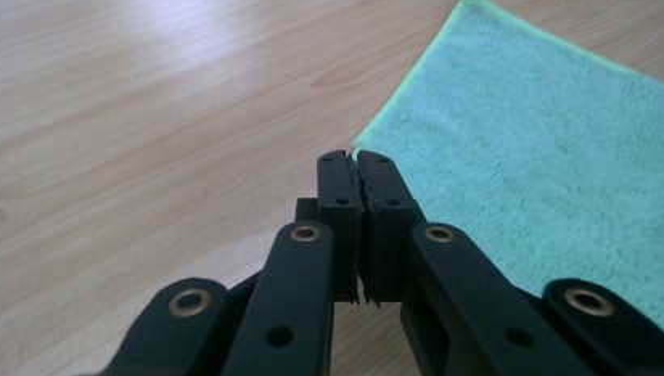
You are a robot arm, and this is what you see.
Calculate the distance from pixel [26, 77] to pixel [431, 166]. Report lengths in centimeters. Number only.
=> 21.4
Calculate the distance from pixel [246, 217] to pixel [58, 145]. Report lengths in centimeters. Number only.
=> 9.7
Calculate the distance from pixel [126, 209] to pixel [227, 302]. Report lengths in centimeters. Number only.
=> 11.3
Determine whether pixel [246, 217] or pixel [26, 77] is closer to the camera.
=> pixel [246, 217]
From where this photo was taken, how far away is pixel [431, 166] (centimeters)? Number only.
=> 17.7
